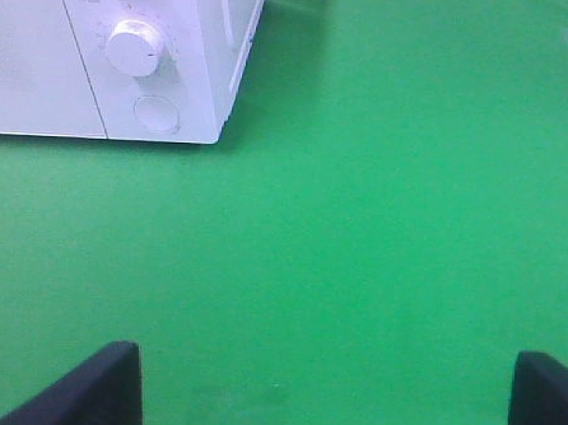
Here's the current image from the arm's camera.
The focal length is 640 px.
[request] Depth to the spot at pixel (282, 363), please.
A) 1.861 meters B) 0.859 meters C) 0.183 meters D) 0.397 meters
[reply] D)
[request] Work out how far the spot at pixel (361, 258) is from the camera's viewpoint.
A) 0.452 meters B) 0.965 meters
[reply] A)
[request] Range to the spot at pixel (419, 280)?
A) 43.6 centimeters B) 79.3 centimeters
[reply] A)
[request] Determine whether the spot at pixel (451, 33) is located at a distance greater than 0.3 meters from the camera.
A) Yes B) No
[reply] A)
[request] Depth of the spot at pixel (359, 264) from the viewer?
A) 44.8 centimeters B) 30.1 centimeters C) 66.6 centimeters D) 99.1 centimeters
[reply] A)
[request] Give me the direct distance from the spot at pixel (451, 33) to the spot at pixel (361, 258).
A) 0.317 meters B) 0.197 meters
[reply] A)
